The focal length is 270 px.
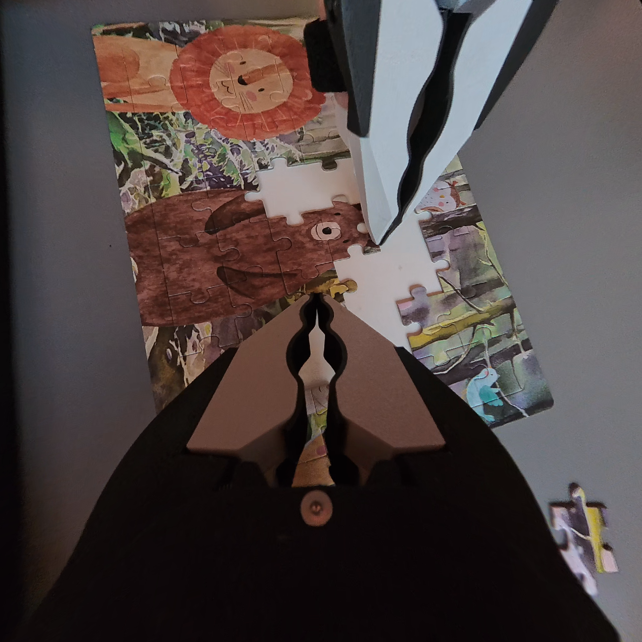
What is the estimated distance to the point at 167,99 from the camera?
169mm

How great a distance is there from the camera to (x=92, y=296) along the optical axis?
0.143 metres

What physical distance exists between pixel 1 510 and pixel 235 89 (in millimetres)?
253

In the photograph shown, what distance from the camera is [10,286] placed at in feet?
0.457

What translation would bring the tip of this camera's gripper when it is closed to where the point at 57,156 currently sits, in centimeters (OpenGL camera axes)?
(-14.9, 8.1, -0.1)

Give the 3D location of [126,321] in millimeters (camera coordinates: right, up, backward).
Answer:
(-103, 0, -143)

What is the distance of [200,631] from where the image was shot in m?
0.038

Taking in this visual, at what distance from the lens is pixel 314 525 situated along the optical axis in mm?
51

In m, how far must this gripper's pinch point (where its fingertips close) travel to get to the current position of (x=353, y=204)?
0.067

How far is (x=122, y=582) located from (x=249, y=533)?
1.9 cm

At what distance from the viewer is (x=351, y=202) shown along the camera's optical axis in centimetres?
17.1

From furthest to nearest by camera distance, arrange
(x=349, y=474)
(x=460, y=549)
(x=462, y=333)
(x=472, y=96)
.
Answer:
(x=462, y=333)
(x=349, y=474)
(x=472, y=96)
(x=460, y=549)

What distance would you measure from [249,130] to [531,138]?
0.202 metres

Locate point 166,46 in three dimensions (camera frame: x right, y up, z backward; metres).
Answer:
(-0.101, 0.179, -0.176)

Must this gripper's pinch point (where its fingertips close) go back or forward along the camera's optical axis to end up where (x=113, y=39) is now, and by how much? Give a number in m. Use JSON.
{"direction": "forward", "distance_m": 0.018}

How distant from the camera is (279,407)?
74 millimetres

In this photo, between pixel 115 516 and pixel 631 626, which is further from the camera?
pixel 631 626

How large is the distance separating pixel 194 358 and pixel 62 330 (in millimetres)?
67

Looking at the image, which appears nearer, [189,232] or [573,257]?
[189,232]

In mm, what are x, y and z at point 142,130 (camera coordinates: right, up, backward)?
(-108, 116, -163)

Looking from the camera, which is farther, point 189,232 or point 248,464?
point 189,232

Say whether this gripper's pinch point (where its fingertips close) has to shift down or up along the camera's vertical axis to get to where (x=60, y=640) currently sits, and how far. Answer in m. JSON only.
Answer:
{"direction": "down", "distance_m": 0.057}

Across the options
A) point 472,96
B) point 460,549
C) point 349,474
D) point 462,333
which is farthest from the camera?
point 462,333

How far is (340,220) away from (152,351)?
13.0 centimetres

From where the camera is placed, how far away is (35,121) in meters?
0.156

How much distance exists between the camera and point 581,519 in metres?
0.150

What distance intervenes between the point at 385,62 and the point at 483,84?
0.159 feet
